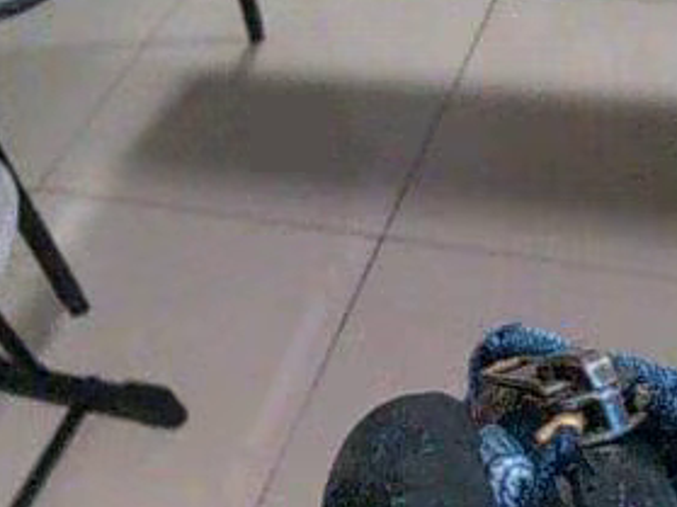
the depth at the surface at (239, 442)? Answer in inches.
I'd estimate 40.8 inches.
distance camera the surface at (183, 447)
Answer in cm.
Around 104.8 centimeters.
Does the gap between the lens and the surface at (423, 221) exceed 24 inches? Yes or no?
Yes
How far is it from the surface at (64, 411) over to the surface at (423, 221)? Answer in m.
About 0.469 meters.
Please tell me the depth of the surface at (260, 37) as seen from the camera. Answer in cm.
I'd say 149.7 centimeters.
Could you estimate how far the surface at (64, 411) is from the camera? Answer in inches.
Maybe 43.7 inches.
